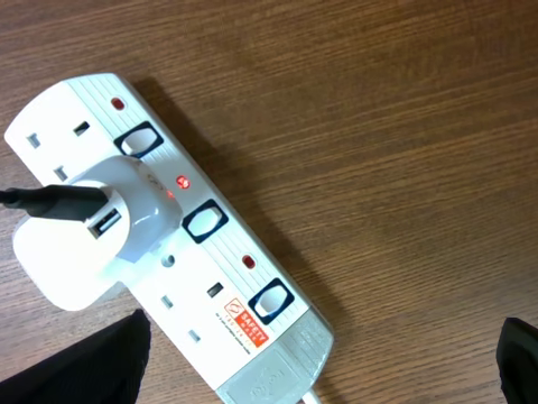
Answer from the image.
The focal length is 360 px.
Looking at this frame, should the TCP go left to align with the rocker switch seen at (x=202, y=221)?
yep
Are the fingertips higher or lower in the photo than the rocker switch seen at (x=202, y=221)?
lower
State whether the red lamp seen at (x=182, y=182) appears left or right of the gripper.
left
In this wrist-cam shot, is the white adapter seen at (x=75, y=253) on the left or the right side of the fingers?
left
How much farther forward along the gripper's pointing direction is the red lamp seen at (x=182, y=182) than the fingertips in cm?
10.5
